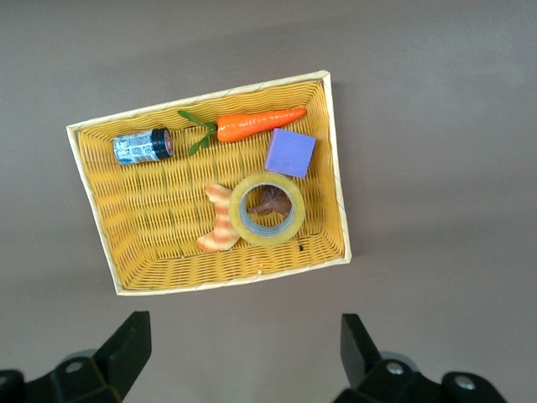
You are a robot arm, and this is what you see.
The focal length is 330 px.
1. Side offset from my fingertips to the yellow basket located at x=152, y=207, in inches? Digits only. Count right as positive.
-7.4
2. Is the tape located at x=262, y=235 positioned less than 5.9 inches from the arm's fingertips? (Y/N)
N
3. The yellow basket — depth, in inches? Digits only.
22.0
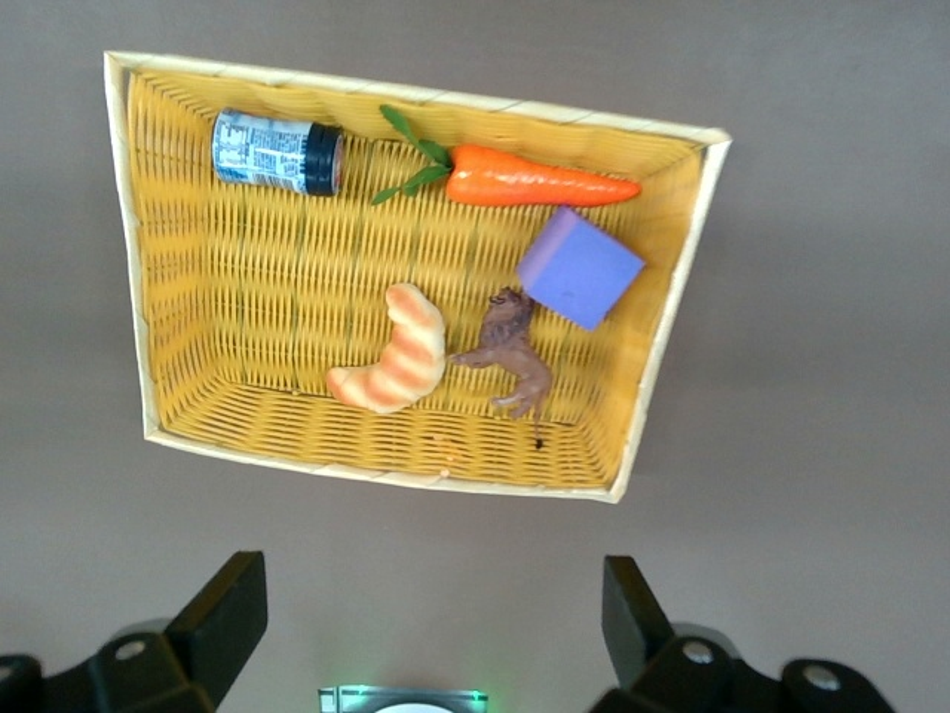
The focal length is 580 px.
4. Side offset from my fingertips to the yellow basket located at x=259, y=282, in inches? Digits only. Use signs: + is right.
-6.4
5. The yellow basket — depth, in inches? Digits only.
18.1
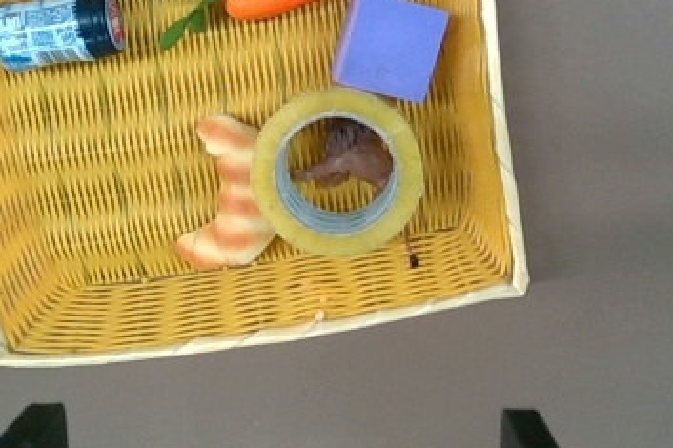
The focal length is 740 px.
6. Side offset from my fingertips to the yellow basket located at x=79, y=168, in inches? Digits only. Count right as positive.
-7.2
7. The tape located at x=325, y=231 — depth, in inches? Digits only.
19.4
